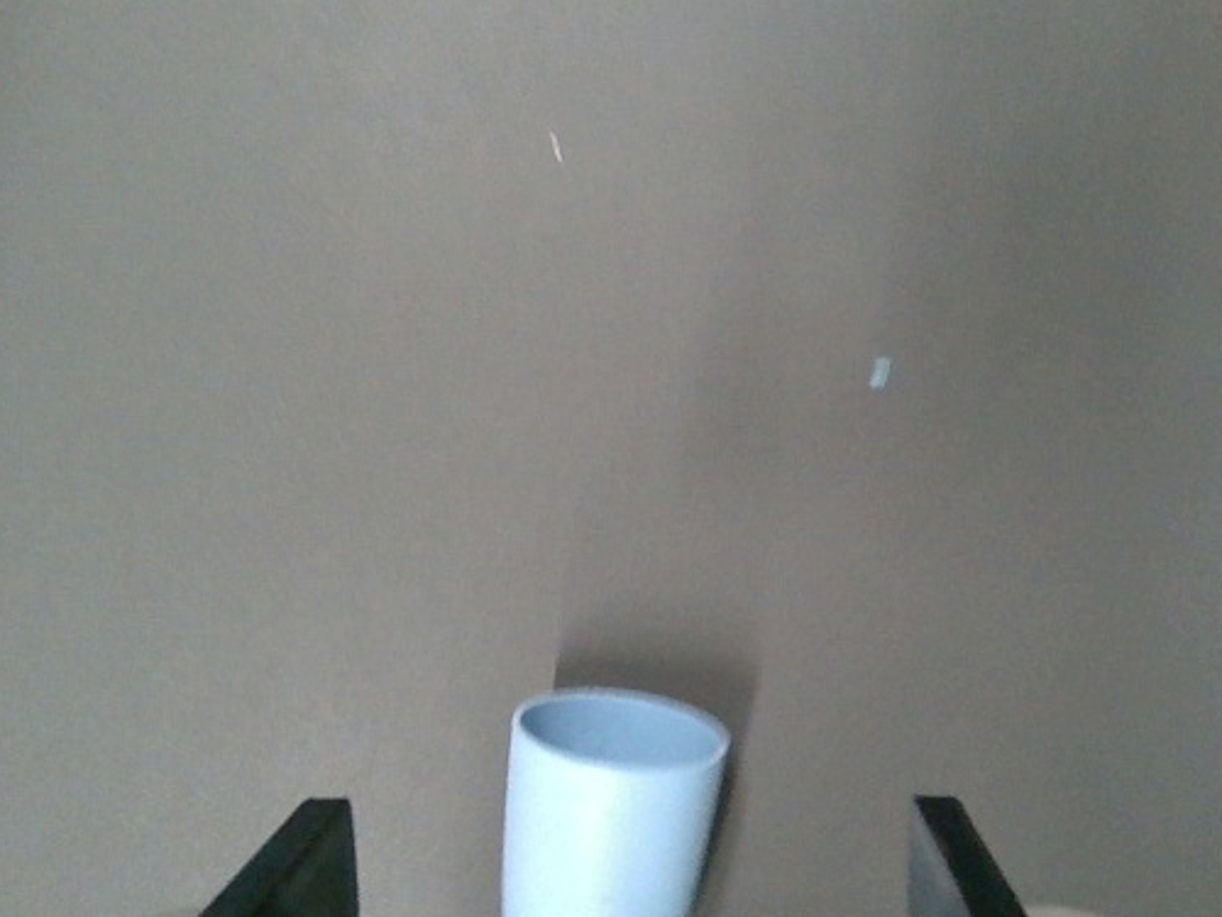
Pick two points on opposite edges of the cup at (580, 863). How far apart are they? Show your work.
Actual size ≈ 7.4 cm
Edge pixels: (501, 855), (703, 878)
Size in pixels = √((703 − 501)² + (878 − 855)²) = 203 px
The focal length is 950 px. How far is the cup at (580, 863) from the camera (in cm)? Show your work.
Depth = focal length × actual size / size in pixels = 950 × 7.4 / 203 = 34.6 cm
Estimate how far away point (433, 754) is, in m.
0.372
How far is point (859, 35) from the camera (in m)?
0.389
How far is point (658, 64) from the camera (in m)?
0.384
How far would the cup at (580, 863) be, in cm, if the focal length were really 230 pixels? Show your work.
Depth = focal length × actual size / size in pixels = 230 × 7.4 / 203 = 8.4 cm
